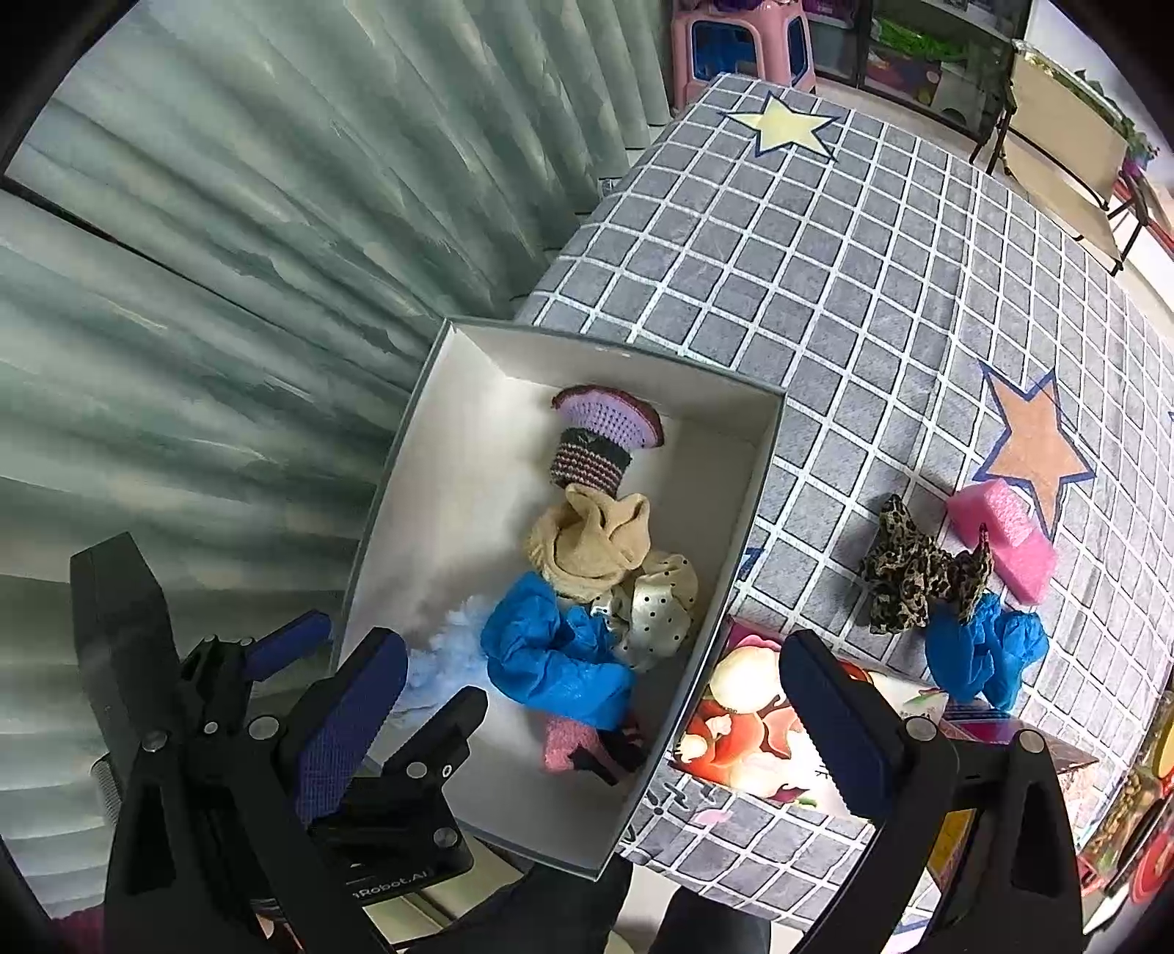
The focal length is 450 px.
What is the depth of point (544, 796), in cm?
26.1
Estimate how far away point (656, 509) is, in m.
0.304
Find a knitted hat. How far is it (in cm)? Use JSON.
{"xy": [609, 422], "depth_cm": 27.3}
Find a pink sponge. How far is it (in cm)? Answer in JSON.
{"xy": [968, 511], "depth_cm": 21.4}
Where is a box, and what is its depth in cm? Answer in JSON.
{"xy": [467, 481], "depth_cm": 34.0}
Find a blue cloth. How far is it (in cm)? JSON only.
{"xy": [552, 660], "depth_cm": 20.9}
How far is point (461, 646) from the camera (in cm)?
26.4
